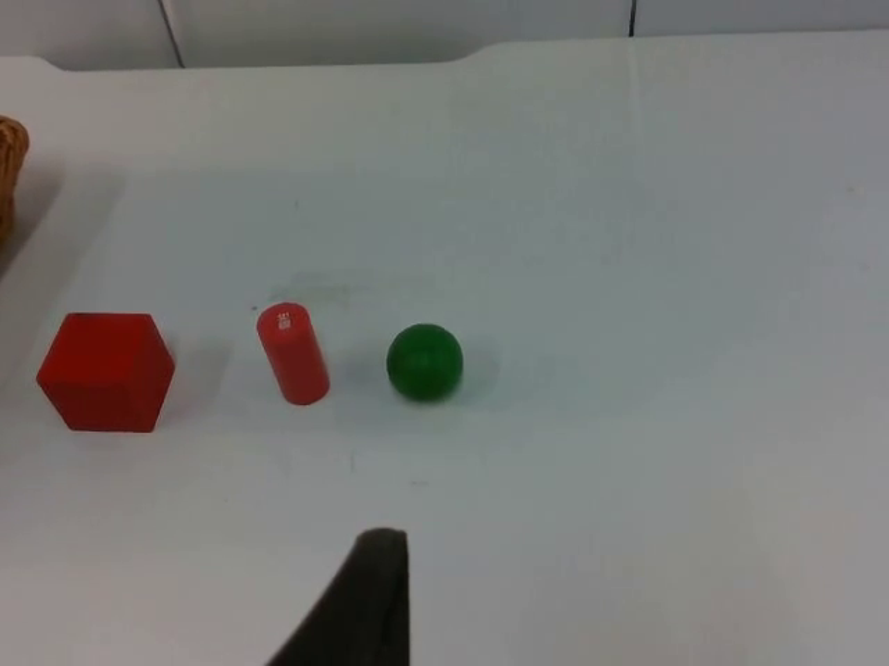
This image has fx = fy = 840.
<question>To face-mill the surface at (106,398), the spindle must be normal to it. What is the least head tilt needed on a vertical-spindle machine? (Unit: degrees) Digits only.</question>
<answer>89</answer>
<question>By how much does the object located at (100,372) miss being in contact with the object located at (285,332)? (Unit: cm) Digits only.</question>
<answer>6.5</answer>
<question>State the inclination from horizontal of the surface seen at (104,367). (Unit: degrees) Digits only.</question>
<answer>3</answer>
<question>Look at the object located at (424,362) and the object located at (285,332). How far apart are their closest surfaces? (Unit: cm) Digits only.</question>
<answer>3.6</answer>
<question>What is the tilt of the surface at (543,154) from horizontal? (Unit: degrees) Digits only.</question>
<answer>0</answer>
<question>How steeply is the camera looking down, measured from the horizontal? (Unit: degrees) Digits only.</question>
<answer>48</answer>
